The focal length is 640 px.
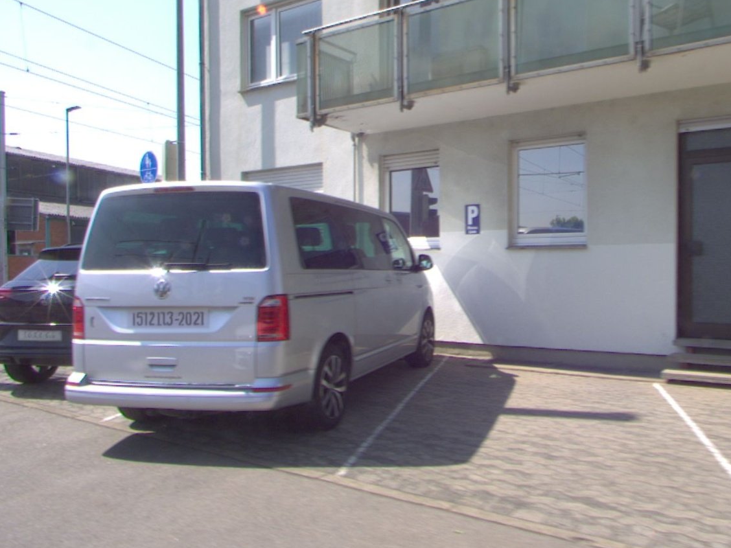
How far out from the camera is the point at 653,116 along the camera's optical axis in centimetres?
710

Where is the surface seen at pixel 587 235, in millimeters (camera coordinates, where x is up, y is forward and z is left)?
(469, 7793, -2820)

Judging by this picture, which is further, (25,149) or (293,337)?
(25,149)

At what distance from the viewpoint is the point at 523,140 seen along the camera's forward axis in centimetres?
830

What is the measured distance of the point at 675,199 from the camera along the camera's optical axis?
6.96 metres

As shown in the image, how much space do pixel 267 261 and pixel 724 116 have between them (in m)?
5.38

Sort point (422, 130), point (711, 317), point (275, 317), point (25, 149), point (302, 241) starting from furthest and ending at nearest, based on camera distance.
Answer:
point (25, 149) → point (422, 130) → point (711, 317) → point (302, 241) → point (275, 317)

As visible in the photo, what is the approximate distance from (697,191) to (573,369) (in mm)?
2491

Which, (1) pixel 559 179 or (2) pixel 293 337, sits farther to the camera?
(1) pixel 559 179

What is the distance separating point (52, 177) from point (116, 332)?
1636 inches

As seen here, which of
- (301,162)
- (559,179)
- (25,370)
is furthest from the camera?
(301,162)

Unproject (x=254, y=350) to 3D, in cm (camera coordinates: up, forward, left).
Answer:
(-51, 459, 76)

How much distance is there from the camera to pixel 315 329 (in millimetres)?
4935

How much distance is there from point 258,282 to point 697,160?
531cm

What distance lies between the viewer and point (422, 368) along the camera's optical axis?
782 centimetres

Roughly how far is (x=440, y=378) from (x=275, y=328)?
310cm

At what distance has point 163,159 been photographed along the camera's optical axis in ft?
39.7

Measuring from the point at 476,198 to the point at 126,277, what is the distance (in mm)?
5085

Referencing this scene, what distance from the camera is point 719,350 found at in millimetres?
6646

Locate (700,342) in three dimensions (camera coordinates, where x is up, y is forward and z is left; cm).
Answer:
(-74, 666, -373)

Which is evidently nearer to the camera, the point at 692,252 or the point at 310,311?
the point at 310,311

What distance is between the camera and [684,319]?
7.06 metres

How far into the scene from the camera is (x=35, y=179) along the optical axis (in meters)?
41.3
